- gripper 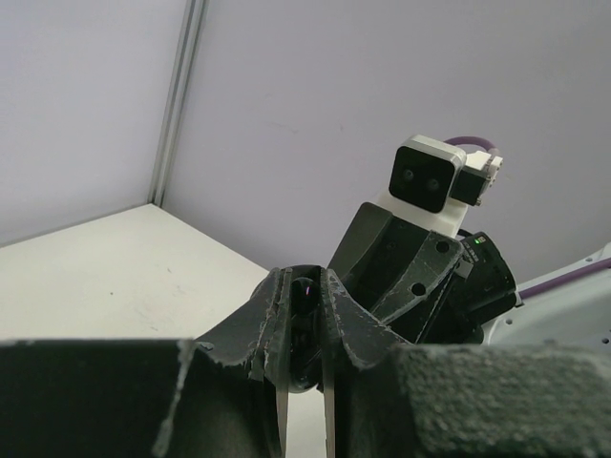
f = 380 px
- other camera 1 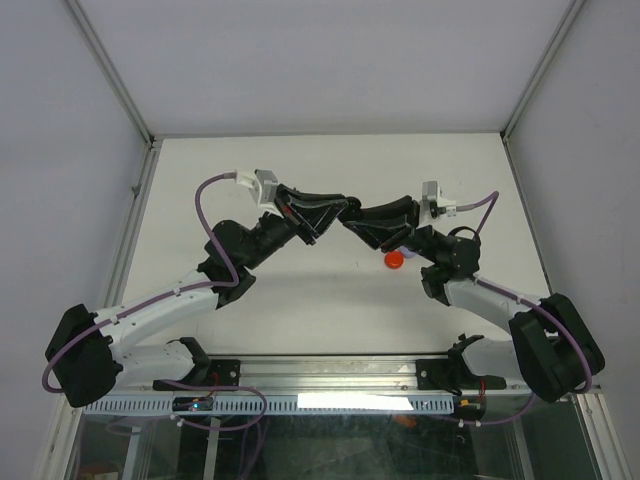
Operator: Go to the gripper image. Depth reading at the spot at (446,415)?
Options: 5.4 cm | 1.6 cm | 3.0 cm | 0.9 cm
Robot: 3.0 cm
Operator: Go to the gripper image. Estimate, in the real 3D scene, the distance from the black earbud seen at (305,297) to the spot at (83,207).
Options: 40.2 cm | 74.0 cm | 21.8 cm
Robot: 74.0 cm
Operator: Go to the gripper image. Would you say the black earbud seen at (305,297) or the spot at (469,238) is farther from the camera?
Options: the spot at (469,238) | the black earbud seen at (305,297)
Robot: the spot at (469,238)
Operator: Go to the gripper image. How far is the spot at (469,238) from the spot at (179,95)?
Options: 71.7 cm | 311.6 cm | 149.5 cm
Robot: 71.7 cm
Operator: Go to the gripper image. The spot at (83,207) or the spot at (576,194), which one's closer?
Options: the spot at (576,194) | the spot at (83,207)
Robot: the spot at (576,194)
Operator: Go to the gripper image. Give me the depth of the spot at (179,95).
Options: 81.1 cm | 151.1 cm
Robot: 81.1 cm
